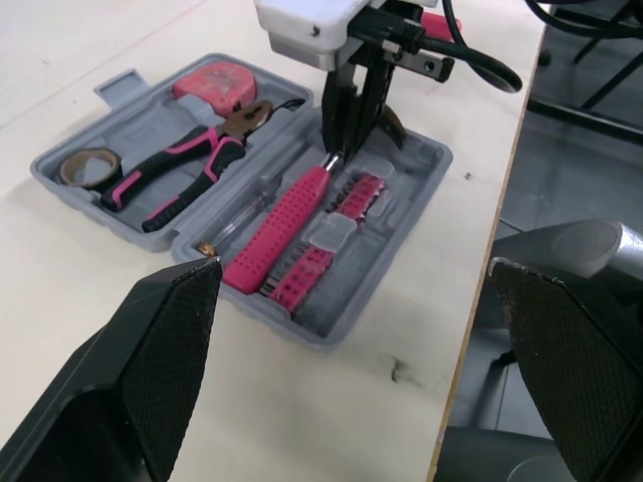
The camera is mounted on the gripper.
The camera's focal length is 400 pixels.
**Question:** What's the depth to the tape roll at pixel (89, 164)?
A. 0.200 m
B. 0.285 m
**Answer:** B

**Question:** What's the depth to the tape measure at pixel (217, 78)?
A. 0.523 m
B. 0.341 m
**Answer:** B

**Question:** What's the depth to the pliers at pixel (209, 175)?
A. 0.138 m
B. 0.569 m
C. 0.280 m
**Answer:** C

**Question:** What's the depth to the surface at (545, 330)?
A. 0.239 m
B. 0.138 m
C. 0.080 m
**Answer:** C

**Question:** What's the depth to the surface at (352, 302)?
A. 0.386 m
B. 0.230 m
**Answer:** B

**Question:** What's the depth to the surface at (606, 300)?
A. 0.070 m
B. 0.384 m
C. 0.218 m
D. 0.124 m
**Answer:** A

